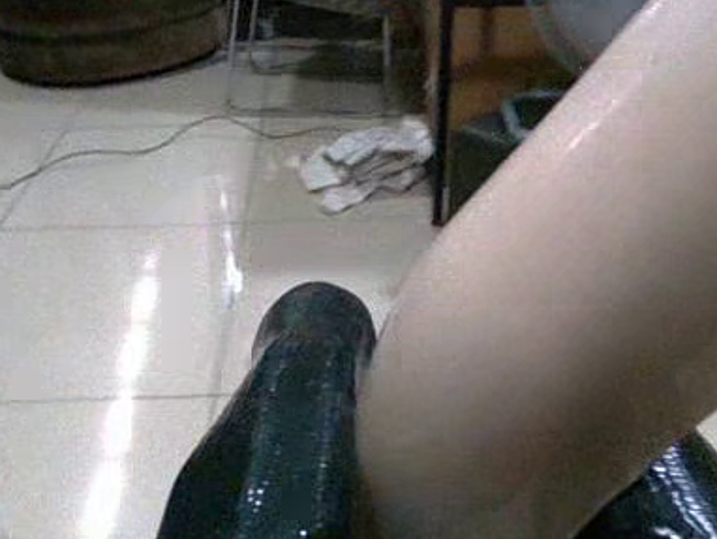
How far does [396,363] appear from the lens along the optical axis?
0.199ft

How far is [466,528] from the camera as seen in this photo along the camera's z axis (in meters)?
0.063

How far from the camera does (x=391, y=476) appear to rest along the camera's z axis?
6.2 centimetres

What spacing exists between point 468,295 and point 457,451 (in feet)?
0.040

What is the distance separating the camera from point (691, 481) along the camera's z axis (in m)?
0.061

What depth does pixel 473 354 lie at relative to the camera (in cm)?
5.6

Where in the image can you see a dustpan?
(672, 203)

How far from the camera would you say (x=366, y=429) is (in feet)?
0.207

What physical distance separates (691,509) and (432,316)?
0.98 inches

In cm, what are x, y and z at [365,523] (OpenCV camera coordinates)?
(0.1, 2.2, 6.5)

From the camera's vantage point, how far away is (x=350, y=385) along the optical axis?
0.068 meters

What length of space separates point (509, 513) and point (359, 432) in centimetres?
1.4

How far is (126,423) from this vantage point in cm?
107.9

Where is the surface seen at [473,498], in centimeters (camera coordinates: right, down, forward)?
(0.9, 1.8, 6.1)
